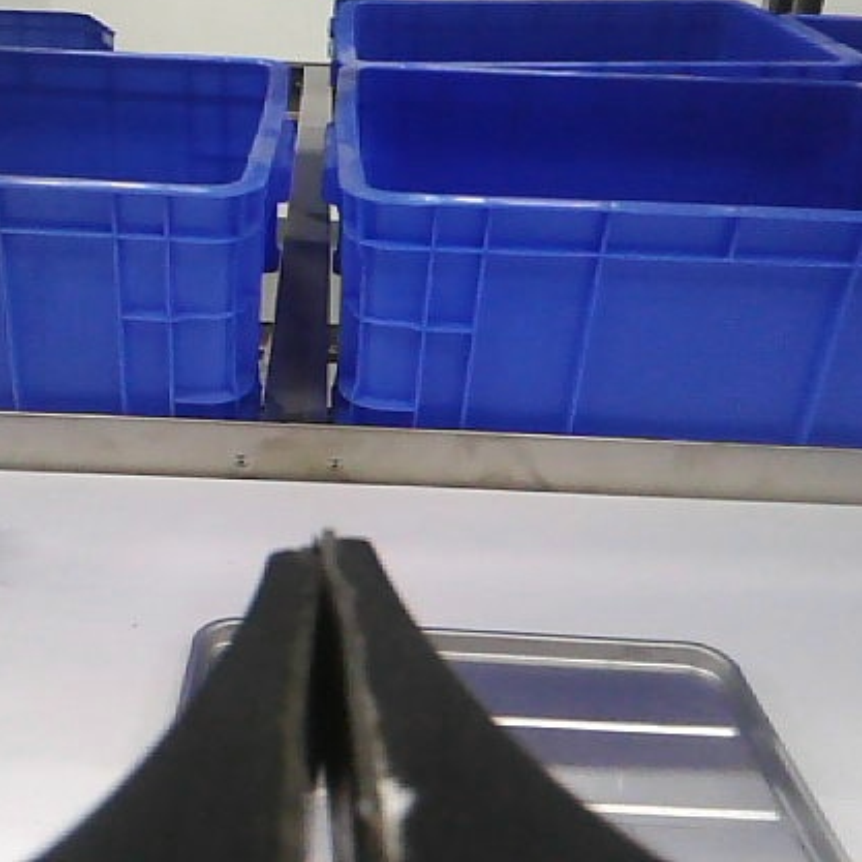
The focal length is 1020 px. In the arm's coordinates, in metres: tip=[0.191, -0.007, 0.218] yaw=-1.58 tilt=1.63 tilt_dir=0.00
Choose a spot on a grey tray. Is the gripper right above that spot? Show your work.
Grey tray: at (652, 728)
Where the gripper would land: below the picture
Gap right in the picture ≈ 0.134 m
Gap up in the picture ≈ 0.245 m
Picture right, in the arm's axes = (cos(yaw), sin(yaw)) = (cos(-1.58), sin(-1.58)) = (-0.009, -1.000)
Picture up, in the arm's axes = (-sin(yaw), cos(yaw)) = (1.000, -0.009)
Move = gap right · picture right + gap up · picture up = 0.134 · (-0.009, -1.000) + 0.245 · (1.000, -0.009) = (0.244, -0.136) m
Goal = tip + move = (0.191, -0.007) + (0.244, -0.136) = (0.435, -0.143) m
Distance to move = √(0.244² + (-0.136)²) = 0.279 m
Lined up (within 0.02 m)? 0.279 ≥ 0.02, so no
